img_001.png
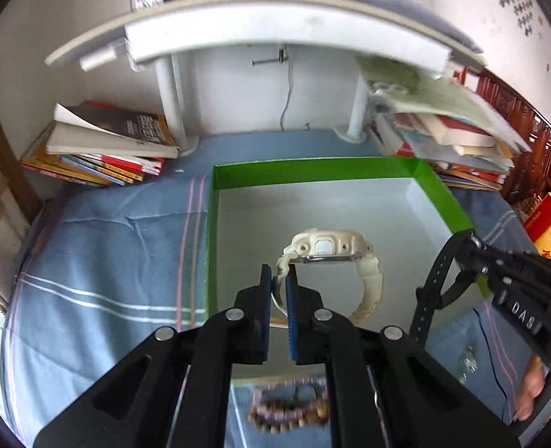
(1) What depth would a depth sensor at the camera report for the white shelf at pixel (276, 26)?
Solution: 0.100 m.
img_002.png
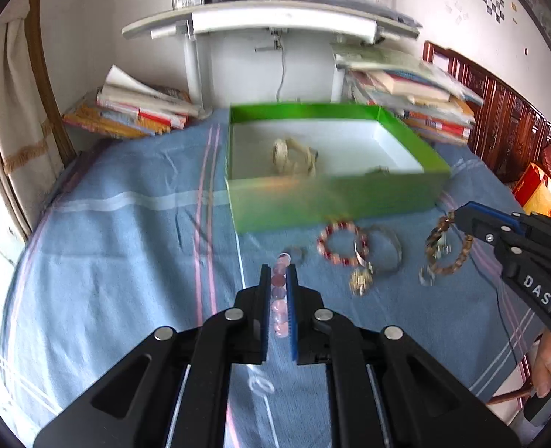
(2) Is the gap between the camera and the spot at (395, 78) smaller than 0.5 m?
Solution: Yes.
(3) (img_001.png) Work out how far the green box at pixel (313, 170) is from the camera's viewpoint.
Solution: 0.253 m.
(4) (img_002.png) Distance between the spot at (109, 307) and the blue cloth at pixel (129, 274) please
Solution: 0.047 m.
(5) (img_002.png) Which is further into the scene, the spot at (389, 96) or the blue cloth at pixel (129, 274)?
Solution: The spot at (389, 96).
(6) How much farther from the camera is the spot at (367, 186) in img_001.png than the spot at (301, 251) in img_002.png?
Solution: 0.043 m.
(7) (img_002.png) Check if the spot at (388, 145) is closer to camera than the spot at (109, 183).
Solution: No.
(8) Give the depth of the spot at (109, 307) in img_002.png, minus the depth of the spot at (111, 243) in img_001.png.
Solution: -0.064 m.
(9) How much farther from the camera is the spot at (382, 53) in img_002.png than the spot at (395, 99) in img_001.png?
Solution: 0.128 m.
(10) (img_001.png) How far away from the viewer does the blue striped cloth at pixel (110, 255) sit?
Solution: 0.236 m.
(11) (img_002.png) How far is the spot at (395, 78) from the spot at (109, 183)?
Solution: 0.534 m.
